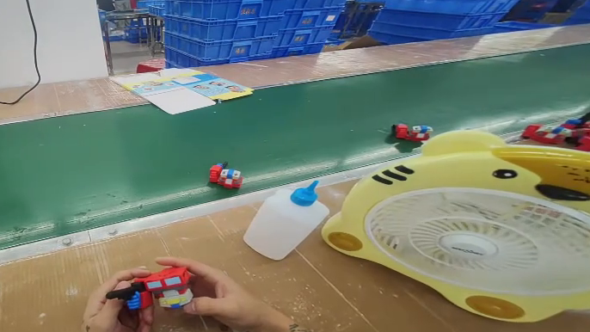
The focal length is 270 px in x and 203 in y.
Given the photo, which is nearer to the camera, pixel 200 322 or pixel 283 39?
pixel 200 322

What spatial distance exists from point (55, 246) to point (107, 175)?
1.387ft

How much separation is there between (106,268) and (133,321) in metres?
0.11

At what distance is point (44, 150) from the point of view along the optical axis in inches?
22.93

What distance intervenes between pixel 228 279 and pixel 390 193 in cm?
24.8

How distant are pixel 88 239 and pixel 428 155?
49.2 cm

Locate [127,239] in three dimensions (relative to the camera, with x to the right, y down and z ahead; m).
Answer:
(-0.258, 0.172, 0.397)

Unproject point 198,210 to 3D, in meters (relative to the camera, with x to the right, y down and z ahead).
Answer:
(-0.167, 0.117, 0.509)

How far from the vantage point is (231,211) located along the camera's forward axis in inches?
20.94

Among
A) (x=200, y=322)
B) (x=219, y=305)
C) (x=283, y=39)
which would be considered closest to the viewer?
(x=219, y=305)

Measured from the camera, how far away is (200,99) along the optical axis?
0.95 meters

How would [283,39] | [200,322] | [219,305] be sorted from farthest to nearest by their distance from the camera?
[283,39], [200,322], [219,305]

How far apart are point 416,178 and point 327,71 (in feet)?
4.08

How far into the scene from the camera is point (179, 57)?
149.0cm

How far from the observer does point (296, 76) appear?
54.82 inches

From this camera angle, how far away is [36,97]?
719mm

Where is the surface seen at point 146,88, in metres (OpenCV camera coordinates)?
(-0.523, -0.407, 0.942)

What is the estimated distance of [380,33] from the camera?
2.66 metres

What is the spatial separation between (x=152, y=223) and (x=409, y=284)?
1.316ft

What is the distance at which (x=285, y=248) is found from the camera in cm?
45.9

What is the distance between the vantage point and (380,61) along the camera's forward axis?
1733 mm
